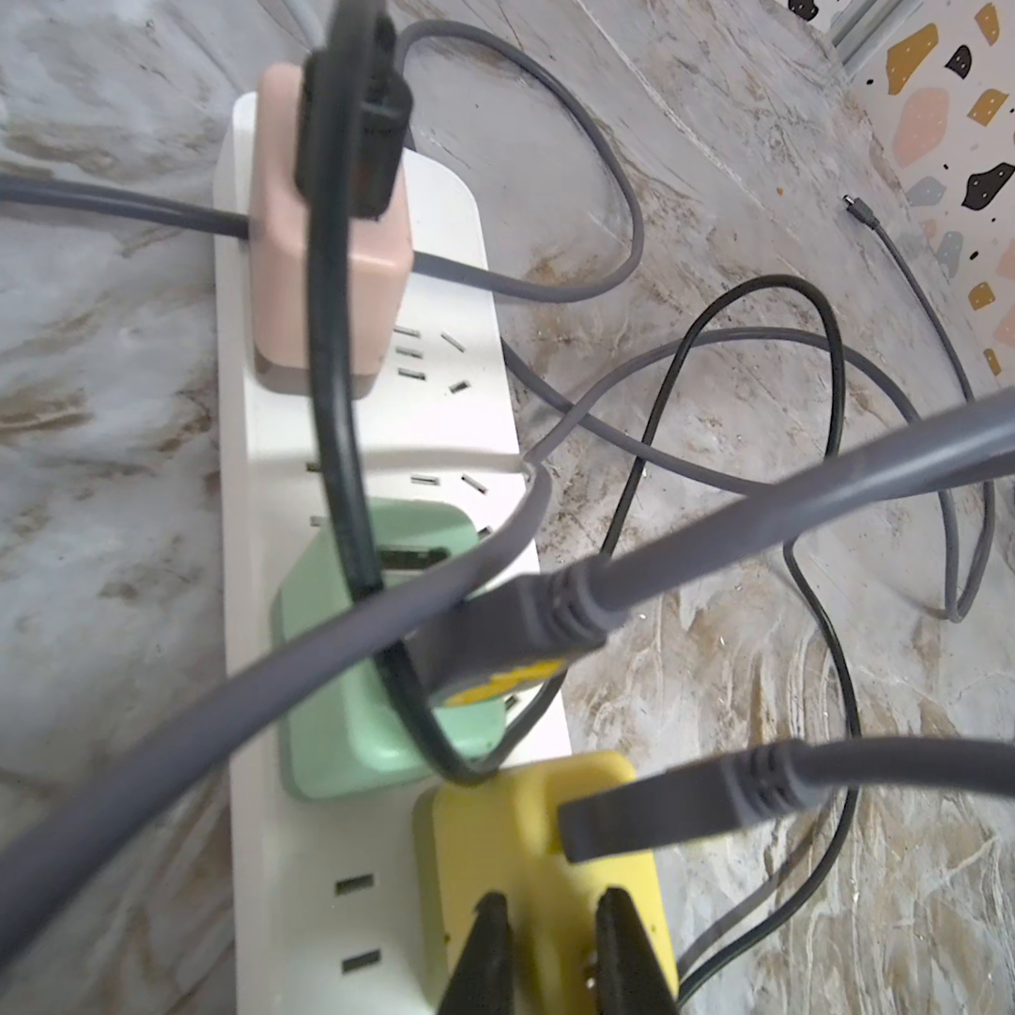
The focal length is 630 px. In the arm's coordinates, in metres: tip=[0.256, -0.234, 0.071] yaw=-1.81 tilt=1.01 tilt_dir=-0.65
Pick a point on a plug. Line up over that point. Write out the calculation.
Plug: at (643, 811)
Where the gripper would land: (550, 926)
Gap right in the picture ≈ 0.000 m
Gap up in the picture ≈ 0.014 m
Picture right, in the arm's axes = (cos(yaw), sin(yaw)) = (cos(-1.81), sin(-1.81)) = (-0.237, -0.972)
Picture up, in the arm's axes = (-sin(yaw), cos(yaw)) = (0.972, -0.237)
Move = gap right × picture right + gap up × picture up = 0.000 × (-0.237, -0.972) + 0.014 × (0.972, -0.237) = (0.014, -0.003) m
Goal = tip + move = (0.256, -0.234) + (0.014, -0.003) = (0.270, -0.237) m
Length of the move = √(0.014² + (-0.003)²) = 0.014 m
Lined up already (within 0.02 m)? 0.014 < 0.02, so yes
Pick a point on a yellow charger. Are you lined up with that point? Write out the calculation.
Yellow charger: at (498, 839)
Where the gripper would land: (550, 926)
Gap right in the picture ≈ -0.006 m
Gap up in the picture ≈ 0.012 m
Picture right, in the arm's axes = (cos(yaw), sin(yaw)) = (cos(-1.81), sin(-1.81)) = (-0.237, -0.972)
Picture up, in the arm's axes = (-sin(yaw), cos(yaw)) = (0.972, -0.237)
Move = gap right × picture right + gap up × picture up = -0.006 × (-0.237, -0.972) + 0.012 × (0.972, -0.237) = (0.013, 0.003) m
Goal = tip + move = (0.256, -0.234) + (0.013, 0.003) = (0.269, -0.231) m
Length of the move = √(0.013² + 0.003²) = 0.013 m
Lined up (within 0.02 m)? 0.013 < 0.02, so yes
